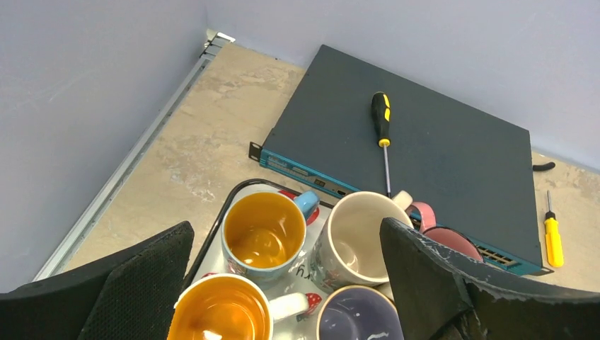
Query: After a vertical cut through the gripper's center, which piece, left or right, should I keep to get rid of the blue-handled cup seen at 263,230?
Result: right
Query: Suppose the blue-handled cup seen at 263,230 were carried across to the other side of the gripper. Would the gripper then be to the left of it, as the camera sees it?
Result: yes
